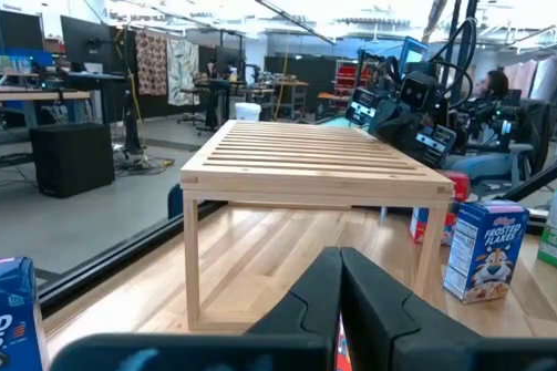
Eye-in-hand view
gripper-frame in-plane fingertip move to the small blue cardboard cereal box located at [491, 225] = 19.6 centimeters right, 10.9 centimeters down.
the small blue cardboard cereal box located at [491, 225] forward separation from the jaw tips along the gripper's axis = 28.1 centimeters.
